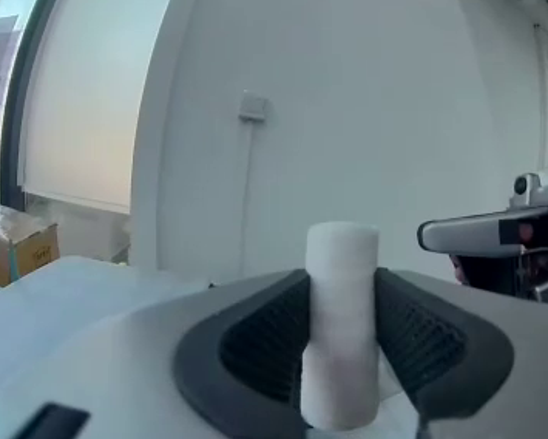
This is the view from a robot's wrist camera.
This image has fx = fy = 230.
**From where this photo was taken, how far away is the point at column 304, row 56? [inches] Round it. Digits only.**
27

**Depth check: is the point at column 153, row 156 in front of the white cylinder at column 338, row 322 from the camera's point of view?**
no

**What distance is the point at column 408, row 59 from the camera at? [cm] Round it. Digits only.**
68

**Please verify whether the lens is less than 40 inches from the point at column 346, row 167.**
yes

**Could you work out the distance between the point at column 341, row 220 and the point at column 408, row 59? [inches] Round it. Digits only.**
28

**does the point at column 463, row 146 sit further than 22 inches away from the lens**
yes

